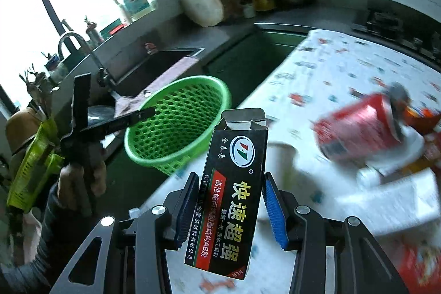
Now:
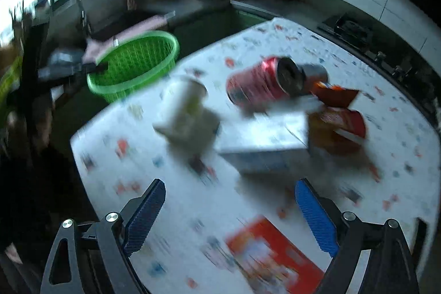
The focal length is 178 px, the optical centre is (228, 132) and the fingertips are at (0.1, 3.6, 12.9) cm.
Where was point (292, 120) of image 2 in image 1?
[421, 183]
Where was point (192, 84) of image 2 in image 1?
[282, 150]
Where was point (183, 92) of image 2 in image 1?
[277, 164]
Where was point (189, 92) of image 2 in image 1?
[282, 160]
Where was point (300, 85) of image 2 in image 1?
[402, 123]
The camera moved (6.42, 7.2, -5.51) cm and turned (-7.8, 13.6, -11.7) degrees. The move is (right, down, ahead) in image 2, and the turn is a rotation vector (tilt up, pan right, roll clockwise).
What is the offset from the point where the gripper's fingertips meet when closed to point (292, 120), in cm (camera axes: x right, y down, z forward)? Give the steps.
Same point in image 1: (421, 183)
Lens distortion: too large to triangulate
Estimated depth ≈ 17.1 cm
Right of the camera ≈ 6.4 cm
Down from the camera ≈ -1.2 cm
Offset = (right, down, depth) - fingertips = (6.4, -1.2, 17.1) - (0.1, 3.6, 12.9) = (6.3, -4.8, 4.2) cm
Between the fingers? no
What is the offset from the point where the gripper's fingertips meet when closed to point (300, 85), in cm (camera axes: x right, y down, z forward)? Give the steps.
Same point in image 1: (402, 123)
Lens distortion: too large to triangulate
Estimated depth ≈ 22.9 cm
Right of the camera ≈ 10.1 cm
Down from the camera ≈ -6.6 cm
Offset = (right, down, depth) - fingertips = (10.1, -6.6, 22.9) - (0.1, 3.6, 12.9) = (10.0, -10.2, 10.0) cm
Between the fingers? no
